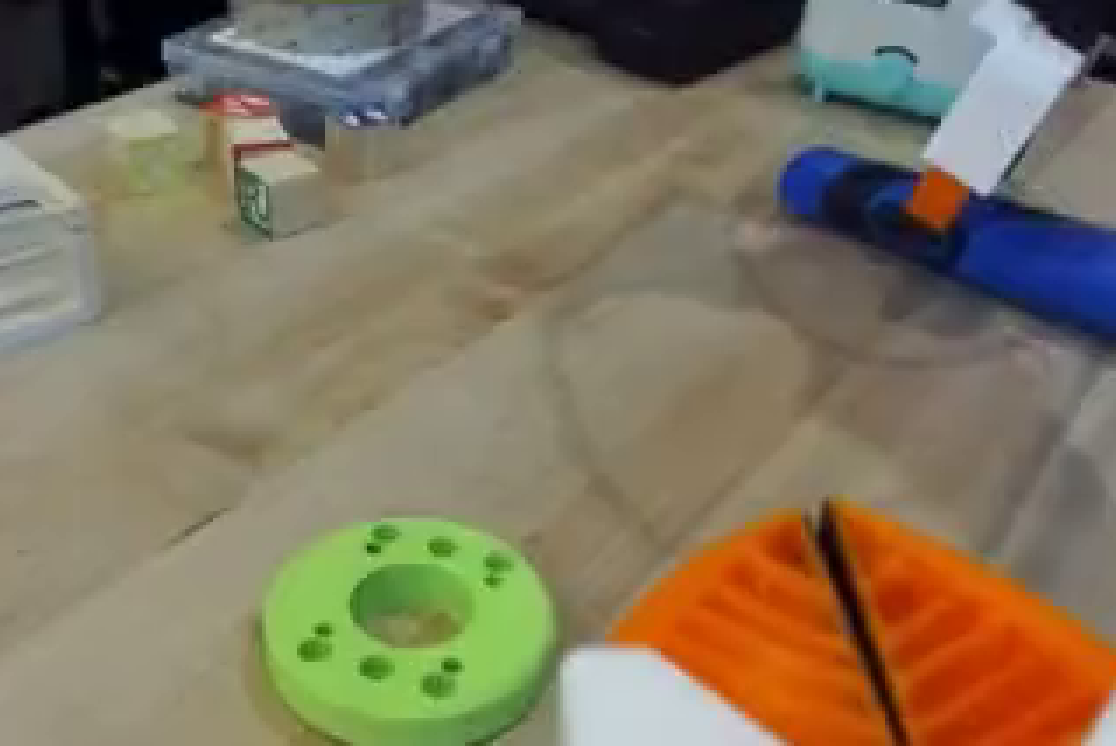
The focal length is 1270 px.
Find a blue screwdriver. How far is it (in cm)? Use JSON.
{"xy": [1075, 271], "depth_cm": 57.5}
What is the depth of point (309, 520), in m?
0.447
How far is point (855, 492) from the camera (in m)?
0.484
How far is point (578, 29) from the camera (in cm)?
88.0
